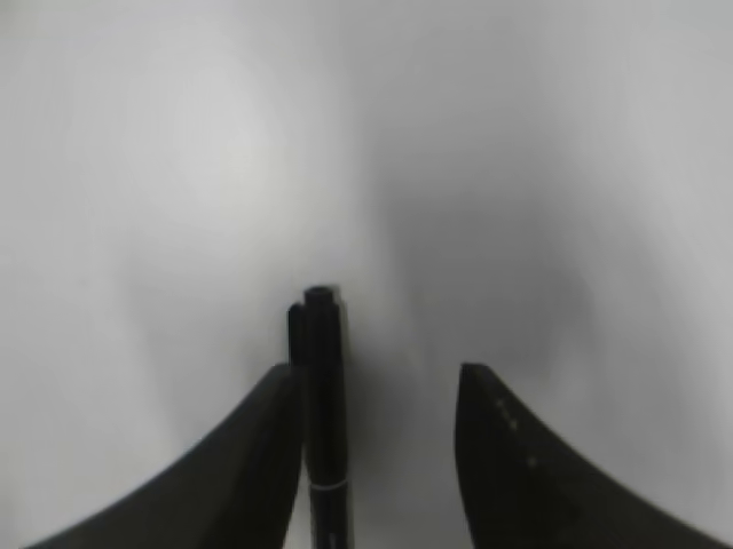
Roughly how far is the spot at (527,270) from the spot at (163,420) in the actual scene, in cm? Spell it out.
eleven centimetres

Camera-to-spot at (459,255) range, in cm? Spell it out.
fifteen centimetres

Give me the range from the camera to the spot at (635,423). Use cm. Spell it out.
sixteen centimetres

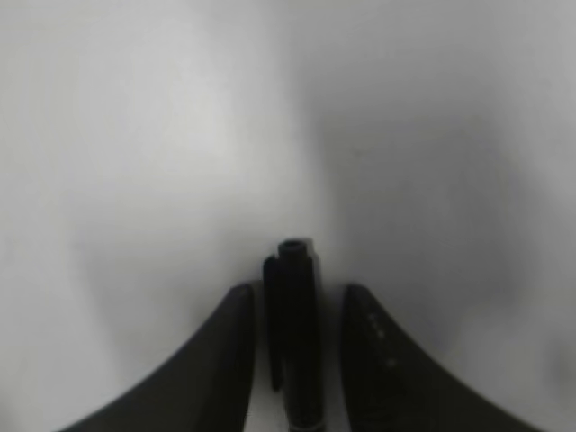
Roughly how far is the spot at (382,404) from the spot at (537,92) in the actual scene, in cm? Spell it out.
eight centimetres

Camera-to-spot at (537,92) range, in cm? Spell it out.
eleven centimetres

Give me the range from the camera to the spot at (373,343). Use cm. Spell it out.
nine centimetres

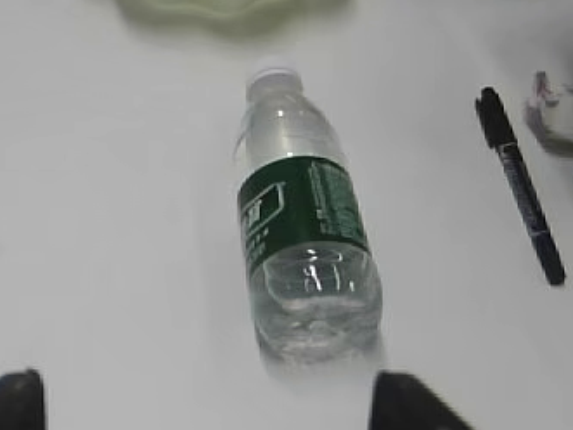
Roughly how far is the spot at (414,228) from the spot at (435,44) in the actual scene, in cm? Spell it out.
sixteen centimetres

Camera-to-spot at (468,299) range, in cm? Spell it out.
forty-four centimetres

Give me the range from the camera to the spot at (345,73). Use cm. Spell it out.
fifty-five centimetres

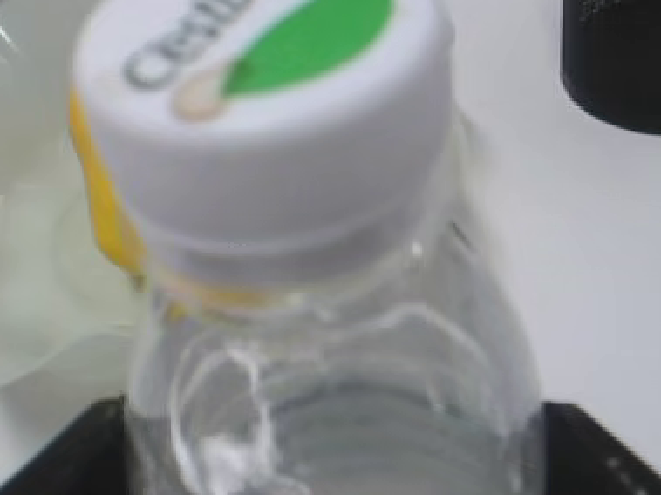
Roughly how far is the spot at (96,161) from the spot at (14,325) in the actual scene, in cm? Spell it out.
six centimetres

Camera-to-spot at (553,75) range, in cm? Spell it out.
thirty-four centimetres

Give me the range from the camera to the spot at (96,161). Use cm. Spell it out.
twenty-eight centimetres

